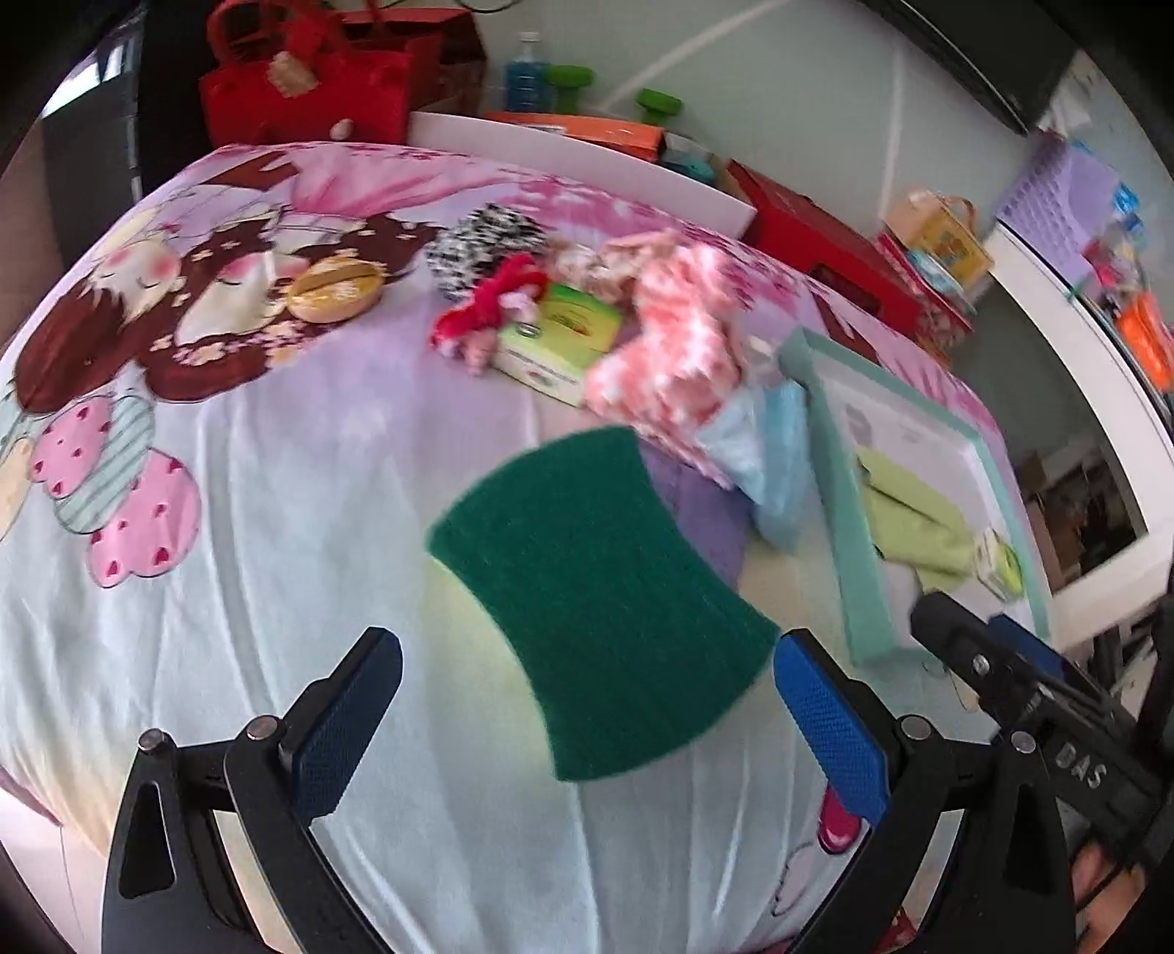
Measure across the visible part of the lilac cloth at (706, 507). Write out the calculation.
True size: about 6.3 cm
Edge pixels: (650, 444), (745, 551)
Size in the image = sqrt((745 - 650)^2 + (551 - 444)^2) = 143 px
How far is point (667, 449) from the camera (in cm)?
20.3
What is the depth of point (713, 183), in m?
0.54
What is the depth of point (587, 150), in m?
0.37
